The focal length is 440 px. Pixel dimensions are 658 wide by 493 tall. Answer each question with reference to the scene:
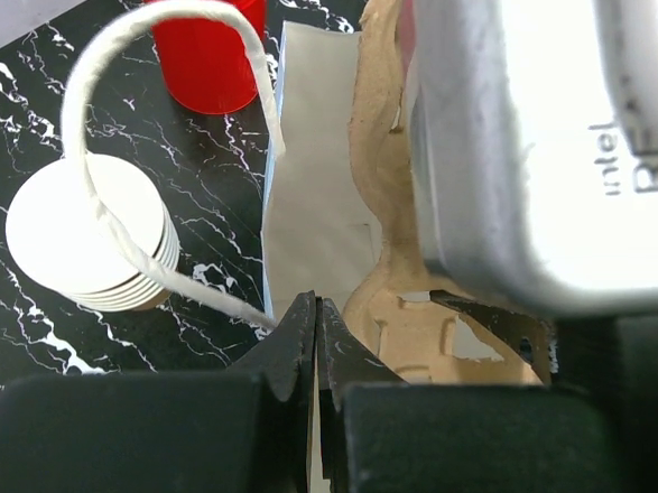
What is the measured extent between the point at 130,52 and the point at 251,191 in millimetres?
206

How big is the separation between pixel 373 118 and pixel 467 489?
13.9 centimetres

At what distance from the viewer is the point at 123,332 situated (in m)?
0.387

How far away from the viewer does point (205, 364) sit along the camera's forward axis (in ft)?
1.286

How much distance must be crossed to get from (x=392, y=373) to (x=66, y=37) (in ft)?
1.763

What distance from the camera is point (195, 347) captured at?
394 mm

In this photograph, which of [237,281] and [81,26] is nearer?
[237,281]

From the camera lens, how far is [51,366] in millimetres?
369

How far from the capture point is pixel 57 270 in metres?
0.248

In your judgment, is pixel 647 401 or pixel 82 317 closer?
pixel 647 401

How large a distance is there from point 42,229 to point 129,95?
252 mm

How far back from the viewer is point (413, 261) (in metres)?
0.168

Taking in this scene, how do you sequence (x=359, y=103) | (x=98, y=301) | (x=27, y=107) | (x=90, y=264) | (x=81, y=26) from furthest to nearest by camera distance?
(x=81, y=26) → (x=27, y=107) → (x=98, y=301) → (x=90, y=264) → (x=359, y=103)

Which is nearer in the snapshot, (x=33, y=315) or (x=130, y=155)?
(x=33, y=315)

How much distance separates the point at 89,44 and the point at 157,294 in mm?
305

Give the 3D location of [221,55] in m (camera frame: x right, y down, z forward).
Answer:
(-0.095, -0.168, 0.384)

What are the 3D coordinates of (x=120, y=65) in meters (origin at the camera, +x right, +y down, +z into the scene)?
(-0.222, -0.193, 0.461)

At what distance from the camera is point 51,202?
0.849 feet

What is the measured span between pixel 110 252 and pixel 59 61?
315 millimetres

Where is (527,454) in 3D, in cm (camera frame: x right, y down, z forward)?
(1.4, 1.5, 3.0)

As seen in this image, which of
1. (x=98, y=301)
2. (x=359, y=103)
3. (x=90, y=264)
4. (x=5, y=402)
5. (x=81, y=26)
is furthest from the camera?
(x=81, y=26)

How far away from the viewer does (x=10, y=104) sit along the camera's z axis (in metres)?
0.428

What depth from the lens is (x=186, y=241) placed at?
421 mm
